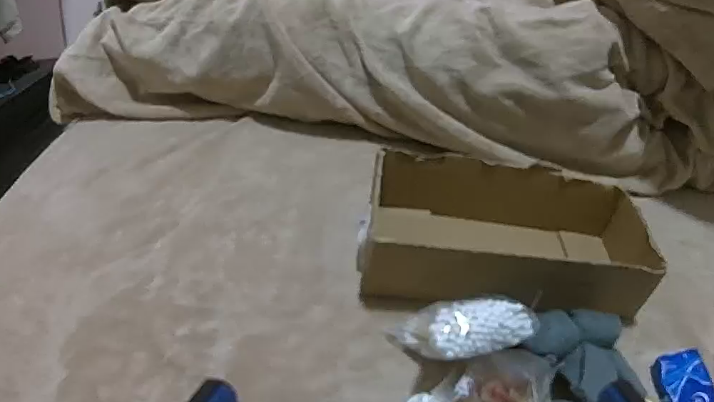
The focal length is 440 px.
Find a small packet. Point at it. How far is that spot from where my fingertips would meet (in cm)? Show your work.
Where the fingertips would meet: pixel (413, 379), depth ≈ 13.1 cm
Small packet: pixel (463, 329), depth ≈ 25.8 cm
Ahead = object depth - fingertip depth = 25.8 - 13.1 = 12.7 cm
Right of the fingertips ≈ 2.9 cm
Down from the fingertips ≈ 0.4 cm
Total distance = √(ahead² + right² + down²) = √(12.7² + 2.9² + 0.4²) = 13.0 cm
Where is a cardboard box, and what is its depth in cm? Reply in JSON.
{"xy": [455, 225], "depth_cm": 42.5}
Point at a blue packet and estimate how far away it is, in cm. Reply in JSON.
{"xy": [681, 377], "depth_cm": 31.8}
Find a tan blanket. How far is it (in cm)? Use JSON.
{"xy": [558, 51], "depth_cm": 45.4}
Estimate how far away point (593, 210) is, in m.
0.427
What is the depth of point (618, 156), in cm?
52.3
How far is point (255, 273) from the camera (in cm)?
35.2
